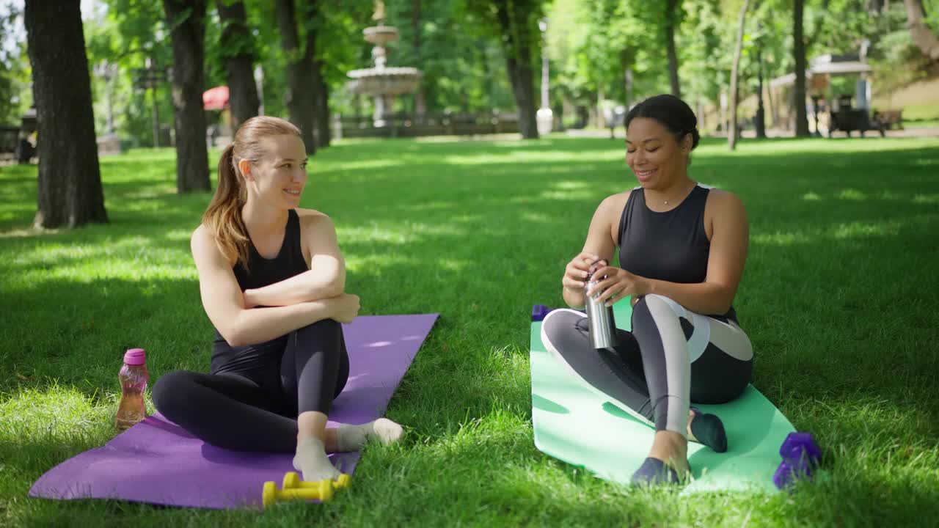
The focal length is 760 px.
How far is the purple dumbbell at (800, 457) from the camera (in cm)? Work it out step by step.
Opposite edges: (792, 432), (792, 484)
Actual size: about 17.5 cm
Size in pixels = 484 - 432 = 52 px
Depth = focal length * actual size / size in pixels = 760 * 17.5 / 52 = 255.8 cm
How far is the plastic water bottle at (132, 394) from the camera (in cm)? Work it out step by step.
Opposite edges: (135, 348), (129, 427)
Actual size: about 36.4 cm
Size in pixels = sqrt((135 - 129)^2 + (427 - 348)^2) = 79 px
Depth = focal length * actual size / size in pixels = 760 * 36.4 / 79 = 350.2 cm
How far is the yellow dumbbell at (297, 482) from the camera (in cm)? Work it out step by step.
Opposite edges: (282, 481), (350, 480)
Actual size: about 23.4 cm
Size in pixels = sqrt((350 - 282)^2 + (481 - 480)^2) = 68 px
Depth = focal length * actual size / size in pixels = 760 * 23.4 / 68 = 261.5 cm
